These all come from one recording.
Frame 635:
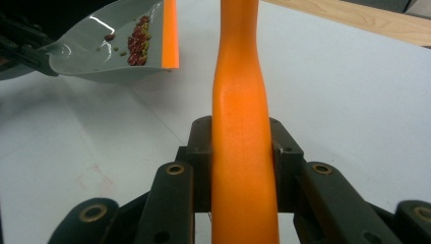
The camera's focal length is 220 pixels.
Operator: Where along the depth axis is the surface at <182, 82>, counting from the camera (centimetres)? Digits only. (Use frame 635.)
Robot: 32.1
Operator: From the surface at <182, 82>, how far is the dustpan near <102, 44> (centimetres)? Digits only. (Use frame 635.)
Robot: 12.4
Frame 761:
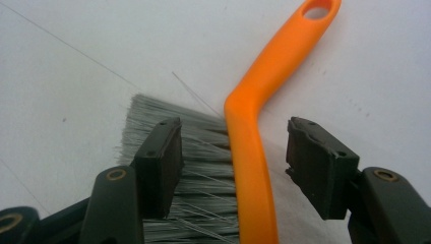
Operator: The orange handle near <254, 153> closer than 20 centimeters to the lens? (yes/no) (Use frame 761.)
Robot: Yes
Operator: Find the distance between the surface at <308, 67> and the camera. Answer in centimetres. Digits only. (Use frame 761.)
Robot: 14.2
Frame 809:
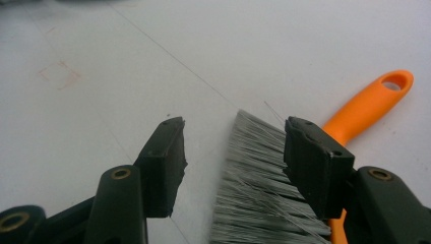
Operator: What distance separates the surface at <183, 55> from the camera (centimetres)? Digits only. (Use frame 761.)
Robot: 16.1
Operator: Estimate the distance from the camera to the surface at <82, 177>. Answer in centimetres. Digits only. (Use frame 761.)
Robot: 13.5
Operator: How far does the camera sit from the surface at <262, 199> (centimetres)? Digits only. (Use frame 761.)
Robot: 8.8
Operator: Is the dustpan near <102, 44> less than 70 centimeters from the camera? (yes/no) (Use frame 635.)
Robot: Yes
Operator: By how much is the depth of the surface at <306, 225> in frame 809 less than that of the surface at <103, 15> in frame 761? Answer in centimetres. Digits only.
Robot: 6.1
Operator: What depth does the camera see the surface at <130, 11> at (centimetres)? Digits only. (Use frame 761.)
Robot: 18.8
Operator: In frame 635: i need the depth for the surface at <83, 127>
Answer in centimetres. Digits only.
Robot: 30.1
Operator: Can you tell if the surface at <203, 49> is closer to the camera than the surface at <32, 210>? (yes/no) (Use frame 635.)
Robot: No
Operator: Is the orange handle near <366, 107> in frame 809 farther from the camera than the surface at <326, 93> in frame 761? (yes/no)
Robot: Yes
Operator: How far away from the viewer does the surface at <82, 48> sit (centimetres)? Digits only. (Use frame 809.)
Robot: 24.8
